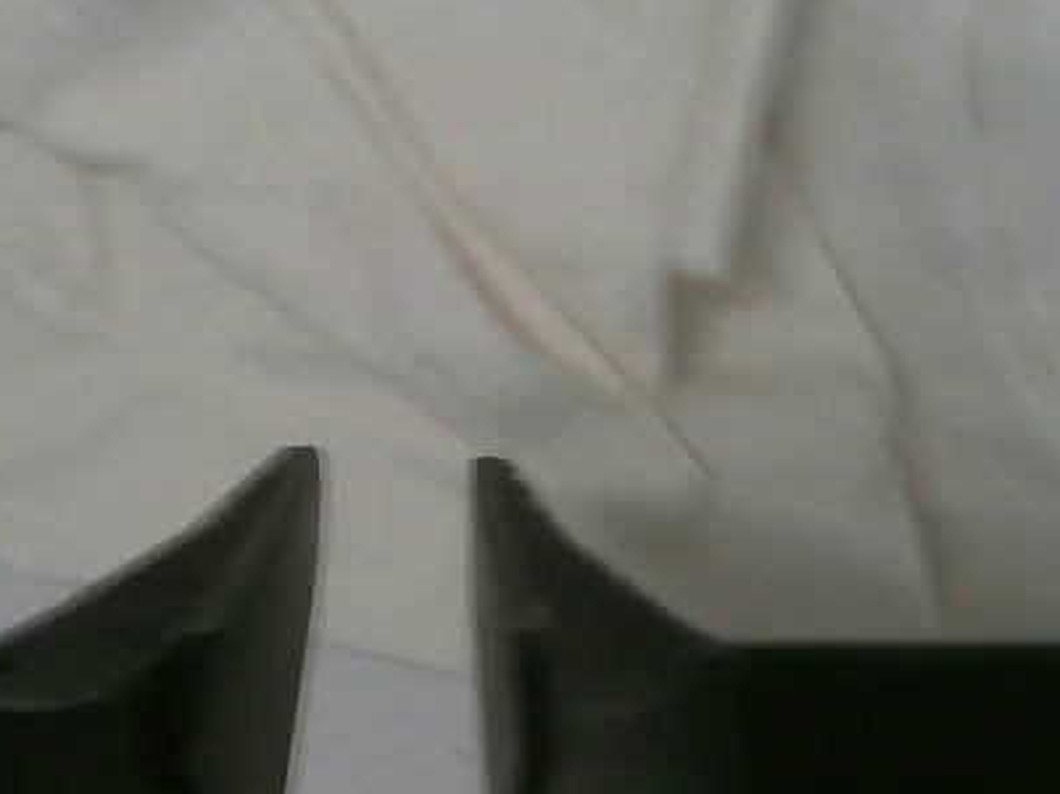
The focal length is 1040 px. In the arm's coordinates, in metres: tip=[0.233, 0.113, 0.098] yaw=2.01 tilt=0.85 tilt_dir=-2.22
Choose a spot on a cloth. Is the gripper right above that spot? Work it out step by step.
Cloth: at (109, 109)
Spot straight below the gripper: (587, 391)
Offset right in the picture ≈ -0.132 m
Offset up in the picture ≈ 0.063 m
Picture right, in the arm's axes = (cos(yaw), sin(yaw)) = (cos(2.01), sin(2.01)) = (-0.425, 0.905)
Picture up, in the arm's axes = (-sin(yaw), cos(yaw)) = (-0.905, -0.425)
Move = offset right × picture right + offset up × picture up = -0.132 × (-0.425, 0.905) + 0.063 × (-0.905, -0.425) = (-0.001, -0.146) m
Target = tip + move = (0.233, 0.113) + (-0.001, -0.146) = (0.232, -0.033) m
Distance to move = √((-0.001)² + (-0.146)²) = 0.146 m
Lined up (within 0.02 m)? 0.146 ≥ 0.02, so no
